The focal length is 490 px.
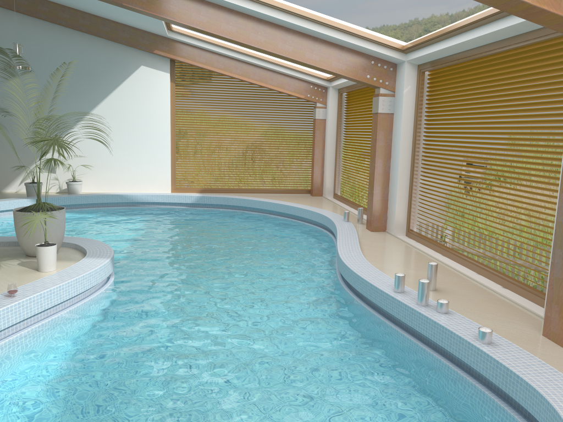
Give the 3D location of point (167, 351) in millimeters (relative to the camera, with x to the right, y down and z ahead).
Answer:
(-1063, 1315, 4564)

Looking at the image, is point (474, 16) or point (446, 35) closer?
point (474, 16)

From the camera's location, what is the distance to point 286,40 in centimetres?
833

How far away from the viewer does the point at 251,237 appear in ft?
31.5

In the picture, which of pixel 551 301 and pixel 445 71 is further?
pixel 445 71

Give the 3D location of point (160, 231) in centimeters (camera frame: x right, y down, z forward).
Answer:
(-244, 42, 986)

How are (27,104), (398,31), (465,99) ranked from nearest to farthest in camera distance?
1. (465,99)
2. (27,104)
3. (398,31)

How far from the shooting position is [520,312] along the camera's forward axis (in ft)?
16.8

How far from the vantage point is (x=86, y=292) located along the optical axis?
599 centimetres

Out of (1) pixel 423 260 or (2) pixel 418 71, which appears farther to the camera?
(2) pixel 418 71

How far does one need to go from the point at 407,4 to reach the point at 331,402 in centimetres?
1636

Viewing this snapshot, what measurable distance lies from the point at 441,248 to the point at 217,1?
5.31 meters

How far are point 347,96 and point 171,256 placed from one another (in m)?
7.66

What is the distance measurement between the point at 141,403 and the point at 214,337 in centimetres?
129

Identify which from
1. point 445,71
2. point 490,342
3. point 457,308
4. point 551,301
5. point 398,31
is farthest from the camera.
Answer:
point 398,31

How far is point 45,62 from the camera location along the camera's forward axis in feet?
41.4

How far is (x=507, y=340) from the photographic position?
420 centimetres

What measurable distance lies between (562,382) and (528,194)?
12.2 m

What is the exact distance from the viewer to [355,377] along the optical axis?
417 cm

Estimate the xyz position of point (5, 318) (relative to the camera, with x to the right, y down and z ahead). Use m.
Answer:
(-2.63, 1.02, 4.64)

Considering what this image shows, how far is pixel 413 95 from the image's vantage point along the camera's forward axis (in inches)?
333

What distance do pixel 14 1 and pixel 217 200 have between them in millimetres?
6965

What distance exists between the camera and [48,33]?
1253 centimetres
